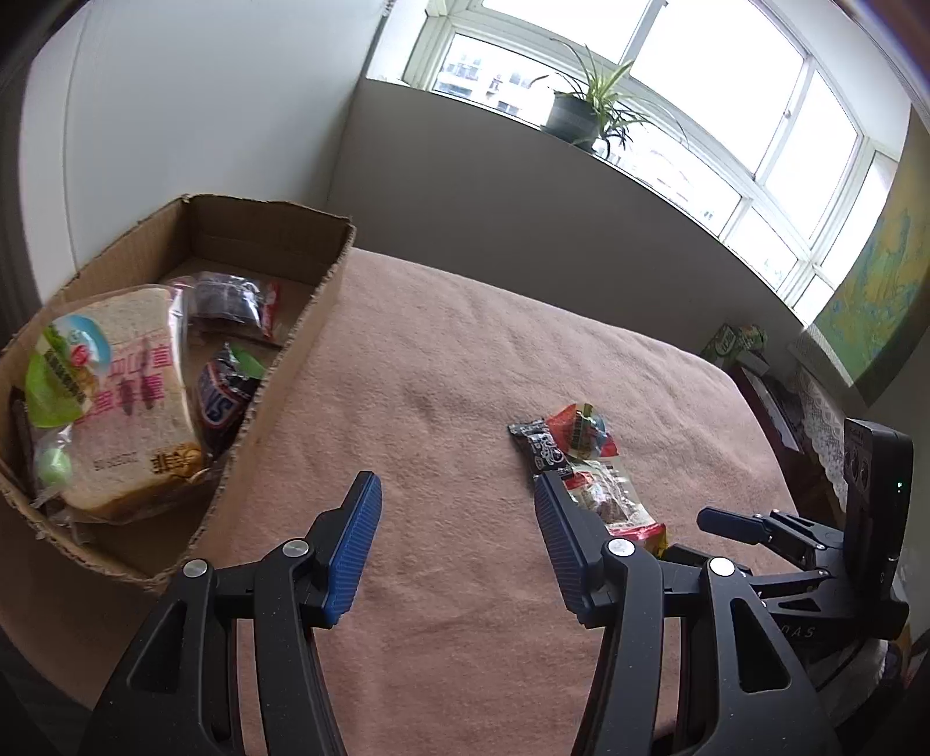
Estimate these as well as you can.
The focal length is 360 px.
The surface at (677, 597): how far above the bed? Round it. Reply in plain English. It's 5 inches up.
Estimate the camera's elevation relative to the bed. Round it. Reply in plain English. The camera is at 7 inches.
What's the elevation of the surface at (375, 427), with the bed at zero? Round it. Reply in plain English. It's 0 inches up.
